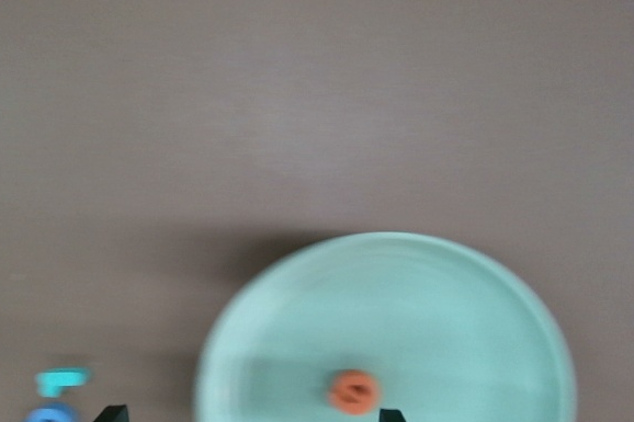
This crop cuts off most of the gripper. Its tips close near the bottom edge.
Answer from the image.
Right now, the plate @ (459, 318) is 13.4 cm from the gripper tips.
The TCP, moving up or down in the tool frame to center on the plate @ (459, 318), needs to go 2.1 cm up.
